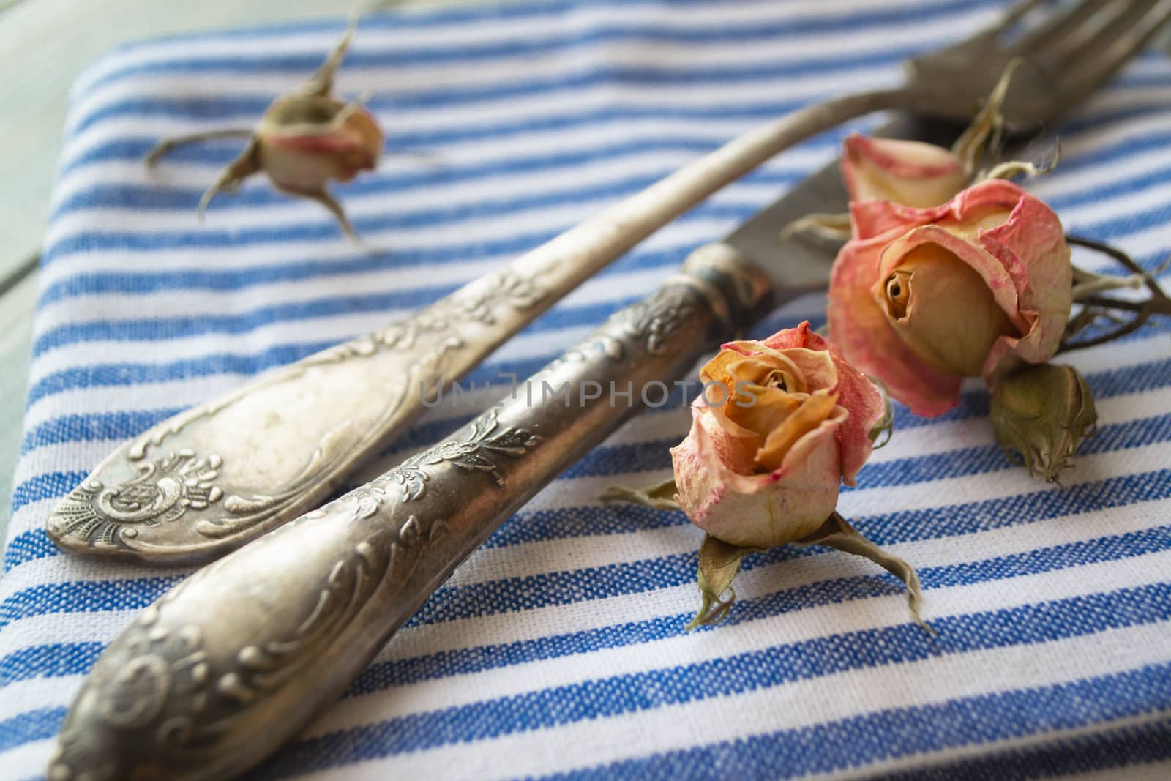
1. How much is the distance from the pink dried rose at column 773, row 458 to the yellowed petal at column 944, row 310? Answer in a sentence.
Between the pink dried rose at column 773, row 458 and the yellowed petal at column 944, row 310, the distance is 42 millimetres.
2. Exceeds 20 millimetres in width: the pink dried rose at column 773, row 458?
yes
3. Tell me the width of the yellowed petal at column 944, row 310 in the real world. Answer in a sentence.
Edge to edge, the yellowed petal at column 944, row 310 spans 20 millimetres.
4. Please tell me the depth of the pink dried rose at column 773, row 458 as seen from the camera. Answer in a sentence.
From where the picture was taken, the pink dried rose at column 773, row 458 is about 187 millimetres away.
